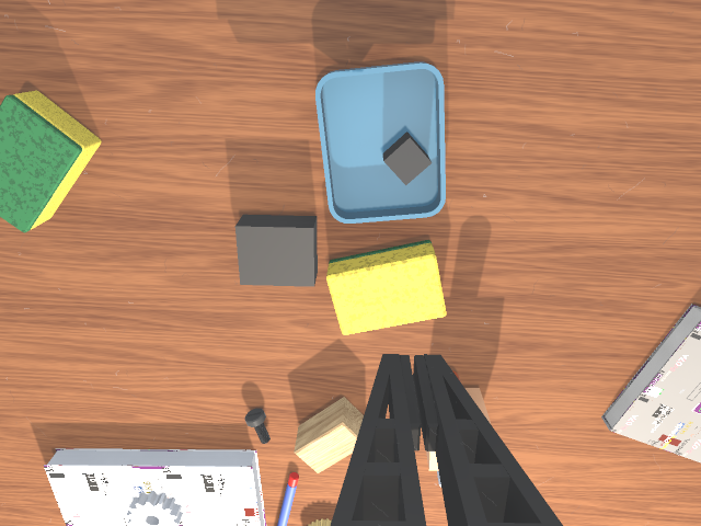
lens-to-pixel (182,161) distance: 38.0 centimeters
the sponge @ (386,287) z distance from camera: 38.4 centimeters
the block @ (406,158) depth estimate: 34.7 centimeters
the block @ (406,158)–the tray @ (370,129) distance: 3.8 centimeters
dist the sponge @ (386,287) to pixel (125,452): 33.3 centimeters
